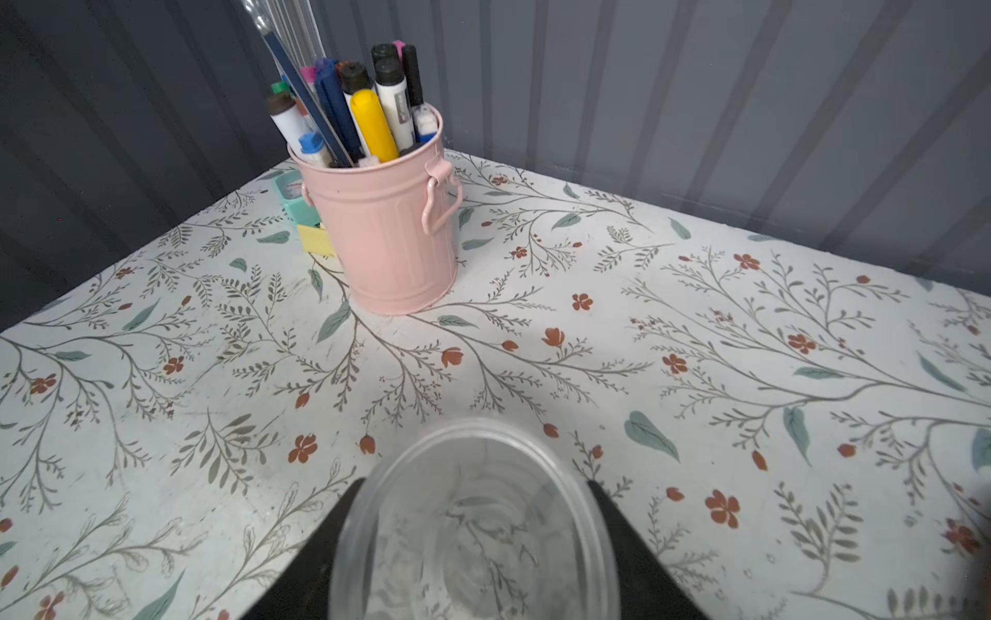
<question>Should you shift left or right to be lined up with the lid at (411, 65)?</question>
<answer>left</answer>
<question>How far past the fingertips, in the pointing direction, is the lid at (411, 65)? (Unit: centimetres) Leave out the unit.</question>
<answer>18</answer>
